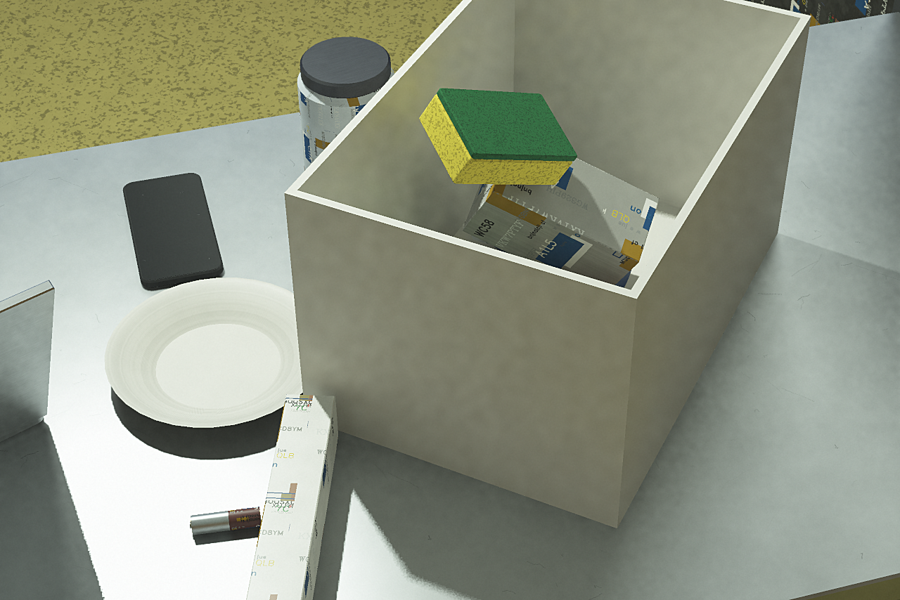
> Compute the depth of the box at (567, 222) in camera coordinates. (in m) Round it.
1.3
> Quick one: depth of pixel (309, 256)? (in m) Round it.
1.2
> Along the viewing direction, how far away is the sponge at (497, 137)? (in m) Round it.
1.2
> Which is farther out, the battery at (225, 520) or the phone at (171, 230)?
phone
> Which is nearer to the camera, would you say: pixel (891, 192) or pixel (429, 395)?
pixel (429, 395)
